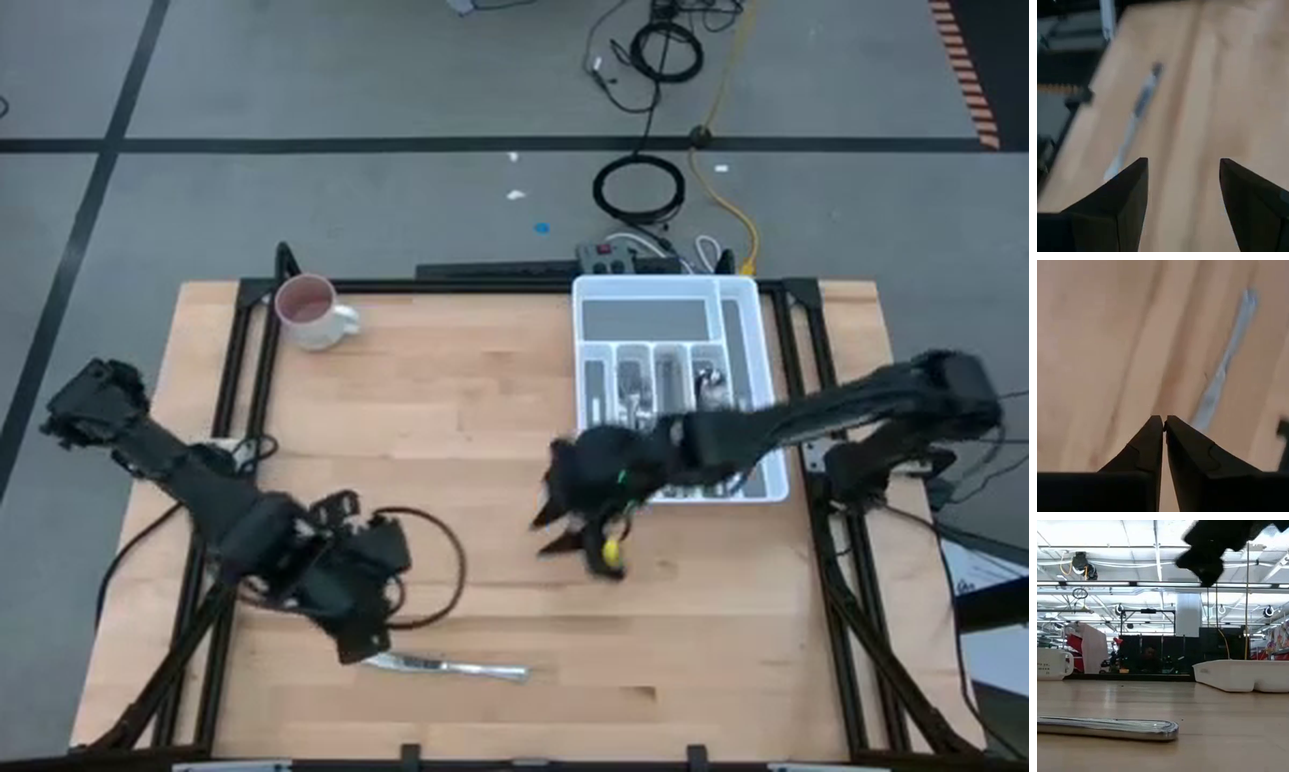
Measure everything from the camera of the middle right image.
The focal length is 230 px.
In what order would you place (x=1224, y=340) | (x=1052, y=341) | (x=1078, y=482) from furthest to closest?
(x=1224, y=340) → (x=1052, y=341) → (x=1078, y=482)

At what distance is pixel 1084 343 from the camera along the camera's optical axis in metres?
0.276

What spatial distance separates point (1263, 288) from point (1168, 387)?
17.9 centimetres

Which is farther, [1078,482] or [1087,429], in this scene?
[1087,429]

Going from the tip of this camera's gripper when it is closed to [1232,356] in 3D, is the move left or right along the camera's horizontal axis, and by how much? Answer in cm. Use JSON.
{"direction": "right", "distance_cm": 8.9}

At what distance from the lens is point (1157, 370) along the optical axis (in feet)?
0.954

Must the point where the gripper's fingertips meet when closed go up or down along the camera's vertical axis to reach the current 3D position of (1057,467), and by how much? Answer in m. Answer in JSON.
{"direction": "down", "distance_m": 0.083}

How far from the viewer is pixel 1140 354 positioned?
28.7 cm

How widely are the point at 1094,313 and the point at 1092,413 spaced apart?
126 millimetres

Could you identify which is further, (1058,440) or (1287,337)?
(1287,337)

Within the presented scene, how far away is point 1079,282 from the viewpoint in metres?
0.273

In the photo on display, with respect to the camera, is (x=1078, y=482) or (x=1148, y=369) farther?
(x=1148, y=369)

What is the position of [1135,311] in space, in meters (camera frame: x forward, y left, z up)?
(0.285, 0.035, 0.094)

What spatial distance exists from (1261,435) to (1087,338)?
26.0 centimetres

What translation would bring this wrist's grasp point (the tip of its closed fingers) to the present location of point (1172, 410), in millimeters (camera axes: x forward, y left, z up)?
(185, -13, -11)

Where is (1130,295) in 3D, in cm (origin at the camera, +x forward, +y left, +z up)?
(28.3, 4.1, 11.4)

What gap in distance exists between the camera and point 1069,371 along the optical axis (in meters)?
0.275

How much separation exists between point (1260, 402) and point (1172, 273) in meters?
0.202

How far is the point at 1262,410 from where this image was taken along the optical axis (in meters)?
0.312

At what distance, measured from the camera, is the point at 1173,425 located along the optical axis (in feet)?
0.309

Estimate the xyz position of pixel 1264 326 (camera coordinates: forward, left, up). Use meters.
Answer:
(0.310, -0.131, 0.078)

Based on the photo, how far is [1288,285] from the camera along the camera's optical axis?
31.3cm

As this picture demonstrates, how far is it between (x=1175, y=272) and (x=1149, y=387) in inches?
5.89

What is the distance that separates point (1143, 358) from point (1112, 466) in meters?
0.234

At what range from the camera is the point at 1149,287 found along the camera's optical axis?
0.939ft

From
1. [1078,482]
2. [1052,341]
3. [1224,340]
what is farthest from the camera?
[1224,340]

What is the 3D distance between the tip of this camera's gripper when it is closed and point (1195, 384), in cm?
19.4
